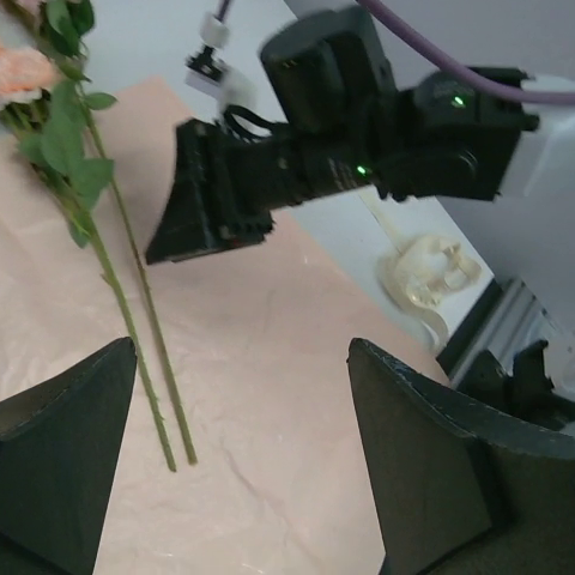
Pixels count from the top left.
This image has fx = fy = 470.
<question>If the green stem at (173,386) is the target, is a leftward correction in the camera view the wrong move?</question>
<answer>no</answer>
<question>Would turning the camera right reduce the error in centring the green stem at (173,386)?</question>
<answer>no</answer>
